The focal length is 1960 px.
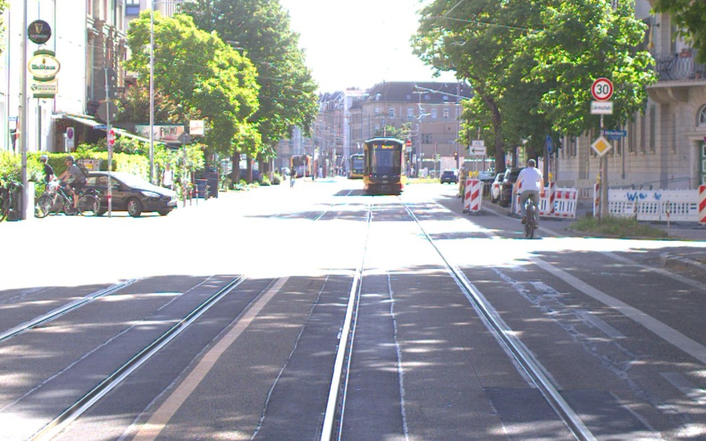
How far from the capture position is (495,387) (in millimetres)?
13868

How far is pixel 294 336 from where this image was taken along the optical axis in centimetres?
1775

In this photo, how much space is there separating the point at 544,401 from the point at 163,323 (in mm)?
6616

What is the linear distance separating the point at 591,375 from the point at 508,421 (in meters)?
3.01

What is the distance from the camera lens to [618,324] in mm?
19386

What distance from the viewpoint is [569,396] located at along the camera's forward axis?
43.8 ft

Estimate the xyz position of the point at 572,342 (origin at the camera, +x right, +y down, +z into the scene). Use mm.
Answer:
(1968, 1089, 17626)

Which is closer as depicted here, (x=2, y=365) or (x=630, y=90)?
(x=2, y=365)

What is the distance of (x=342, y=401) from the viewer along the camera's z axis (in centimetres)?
1289

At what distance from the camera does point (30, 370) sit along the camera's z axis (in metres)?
14.7

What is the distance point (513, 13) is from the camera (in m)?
73.7

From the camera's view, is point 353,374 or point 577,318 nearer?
point 353,374

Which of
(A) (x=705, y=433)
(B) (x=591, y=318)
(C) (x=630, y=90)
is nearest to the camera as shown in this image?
(A) (x=705, y=433)

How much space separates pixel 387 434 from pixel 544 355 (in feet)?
17.2

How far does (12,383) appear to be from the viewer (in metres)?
13.8

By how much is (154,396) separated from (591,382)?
3318mm

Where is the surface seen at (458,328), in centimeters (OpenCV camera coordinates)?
(103, 105, 1916)

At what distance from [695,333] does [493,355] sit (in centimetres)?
346

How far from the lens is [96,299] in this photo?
22.3 m

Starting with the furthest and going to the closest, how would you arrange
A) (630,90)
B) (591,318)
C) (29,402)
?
(630,90) > (591,318) > (29,402)

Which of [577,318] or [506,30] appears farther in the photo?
[506,30]

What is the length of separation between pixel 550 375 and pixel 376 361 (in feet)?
5.09

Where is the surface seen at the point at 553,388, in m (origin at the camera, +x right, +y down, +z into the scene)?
(1.43, 1.19, 14.05)
